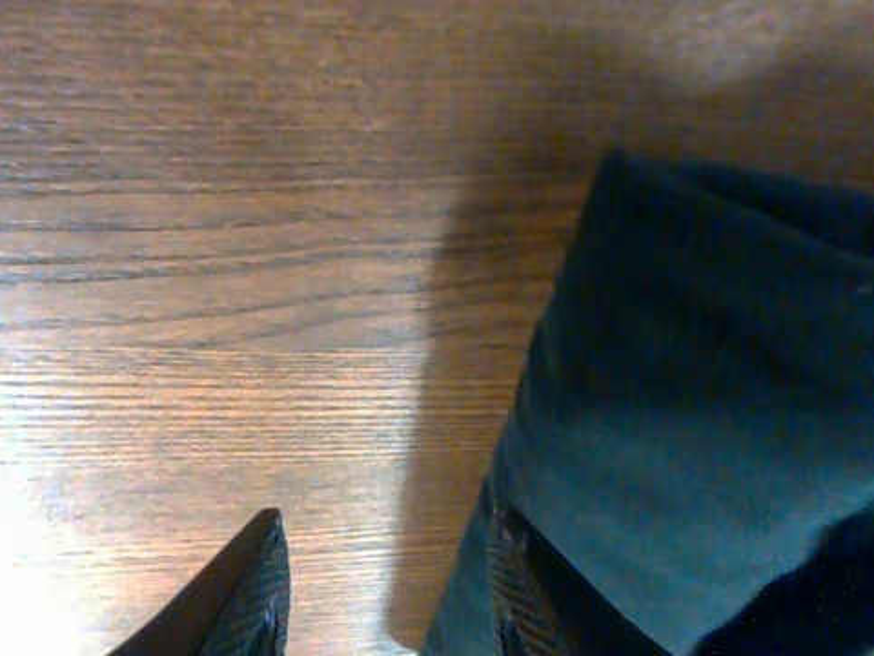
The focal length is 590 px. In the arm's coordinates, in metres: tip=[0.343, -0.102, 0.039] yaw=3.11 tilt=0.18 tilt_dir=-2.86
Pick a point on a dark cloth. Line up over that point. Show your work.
Dark cloth: pixel (732, 456)
Going straight down, the gripper lands at: (353, 389)
Offset right in the picture ≈ 0.064 m
Offset up in the picture ≈ 0.007 m (as if seen from straight overhead; perspective puts the point's pixel below the landing spot)
Picture right, in the arm's axes = (cos(yaw), sin(yaw)) = (cos(3.11), sin(3.11)) = (-1.000, 0.032)
Picture up, in the arm's axes = (-sin(yaw), cos(yaw)) = (-0.032, -1.000)
Move = offset right × picture right + offset up × picture up = 0.064 × (-1.000, 0.032) + 0.007 × (-0.032, -1.000) = (-0.064, -0.005) m
Target = tip + move = (0.343, -0.102) + (-0.064, -0.005) = (0.279, -0.107) m
Distance to move = √((-0.064)² + (-0.005)²) = 0.064 m
Lined up to begin with (within 0.02 m)? 0.064 ≥ 0.02, so no
